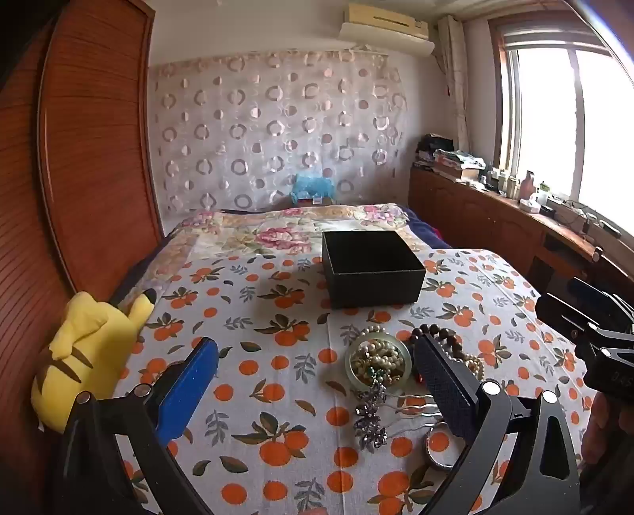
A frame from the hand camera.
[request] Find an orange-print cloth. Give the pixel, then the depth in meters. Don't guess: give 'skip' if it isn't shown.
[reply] (253, 356), 0.26 m
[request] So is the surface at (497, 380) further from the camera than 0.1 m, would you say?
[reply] Yep
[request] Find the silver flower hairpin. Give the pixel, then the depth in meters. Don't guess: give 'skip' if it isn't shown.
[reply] (370, 416), 0.19 m
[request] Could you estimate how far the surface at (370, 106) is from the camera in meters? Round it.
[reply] About 1.78 m.
